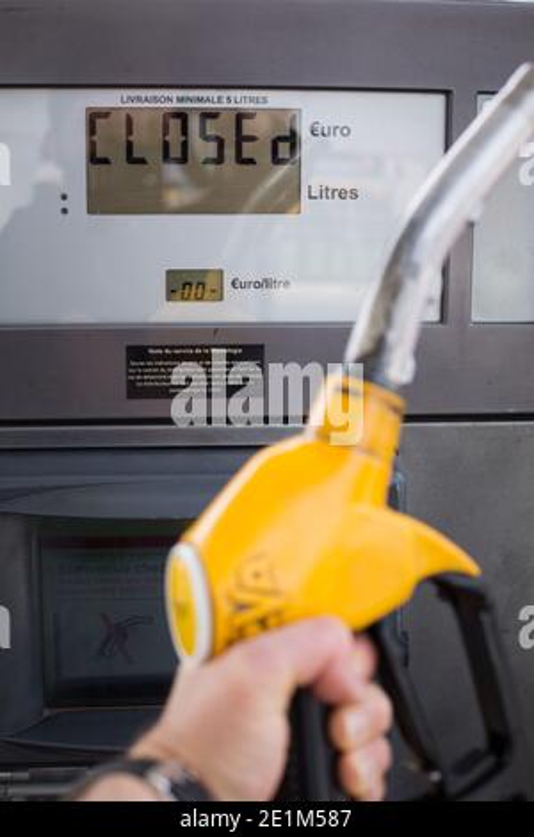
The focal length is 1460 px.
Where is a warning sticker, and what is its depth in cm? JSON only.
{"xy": [193, 369], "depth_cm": 121.3}
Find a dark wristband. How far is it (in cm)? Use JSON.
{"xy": [152, 775], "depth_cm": 74.9}
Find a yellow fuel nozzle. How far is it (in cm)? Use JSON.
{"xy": [307, 533], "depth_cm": 73.5}
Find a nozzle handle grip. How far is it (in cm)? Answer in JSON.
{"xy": [485, 688], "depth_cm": 81.6}
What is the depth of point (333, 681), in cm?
76.1
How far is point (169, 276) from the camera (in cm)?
122.3
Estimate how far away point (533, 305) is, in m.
1.252
